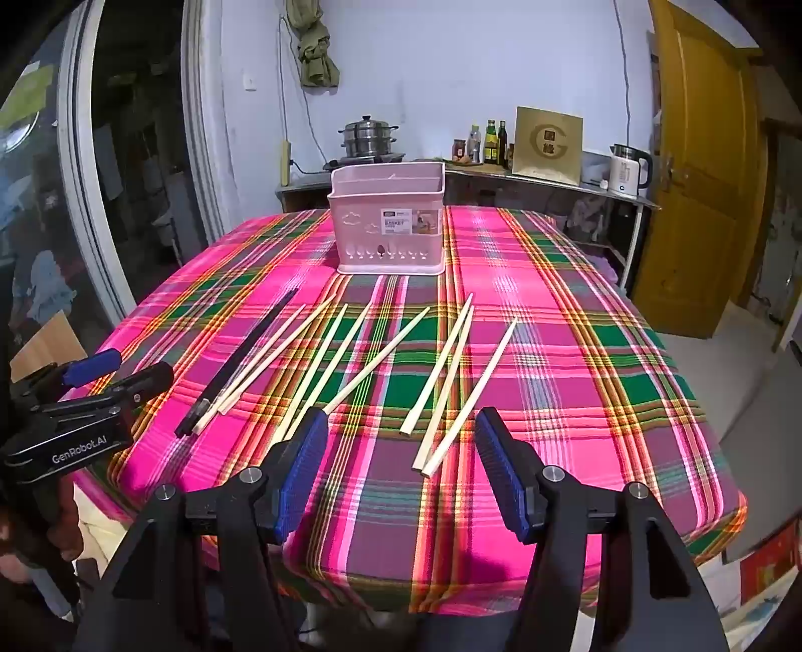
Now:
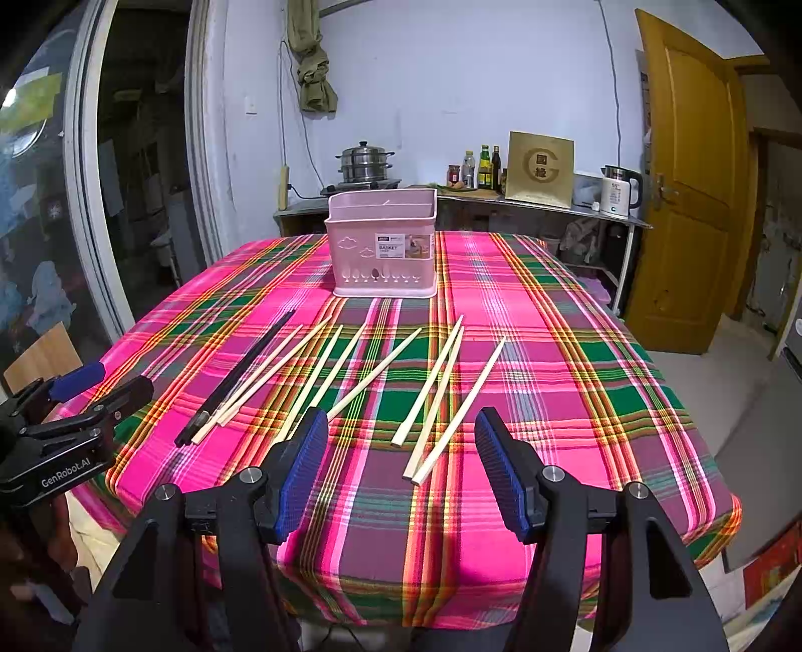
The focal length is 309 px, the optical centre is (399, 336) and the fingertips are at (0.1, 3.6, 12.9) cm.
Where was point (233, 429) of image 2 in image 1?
[235, 418]
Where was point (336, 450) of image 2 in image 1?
[342, 440]
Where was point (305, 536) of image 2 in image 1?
[311, 531]
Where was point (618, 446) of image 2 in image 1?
[632, 437]
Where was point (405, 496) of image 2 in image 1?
[415, 489]
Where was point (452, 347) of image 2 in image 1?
[462, 328]
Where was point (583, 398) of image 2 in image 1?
[596, 385]
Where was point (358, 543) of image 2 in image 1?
[367, 540]
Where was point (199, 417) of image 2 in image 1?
[200, 405]
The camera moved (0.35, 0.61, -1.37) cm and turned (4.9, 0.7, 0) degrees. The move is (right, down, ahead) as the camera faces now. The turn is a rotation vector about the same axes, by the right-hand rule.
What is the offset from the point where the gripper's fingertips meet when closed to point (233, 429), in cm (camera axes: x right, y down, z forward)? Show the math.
In image 1: (235, 418)
Lens distortion: too large to triangulate
Depth by eye ≈ 22.7 cm
Right of the camera ≈ -14.1 cm
Down from the camera ≈ 7.9 cm
Offset = (right, down, depth) - fingertips = (-14.1, 7.9, 22.7) - (0.1, 3.6, 12.9) = (-14.2, 4.3, 9.8) cm
Between the fingers? no
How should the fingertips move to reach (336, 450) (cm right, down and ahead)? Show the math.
In image 1: (342, 440)
Lens distortion: too large to triangulate
Depth by eye ≈ 21.2 cm
Right of the camera ≈ -4.6 cm
Down from the camera ≈ 8.3 cm
Offset = (right, down, depth) - fingertips = (-4.6, 8.3, 21.2) - (0.1, 3.6, 12.9) = (-4.7, 4.7, 8.3) cm
Between the fingers? no
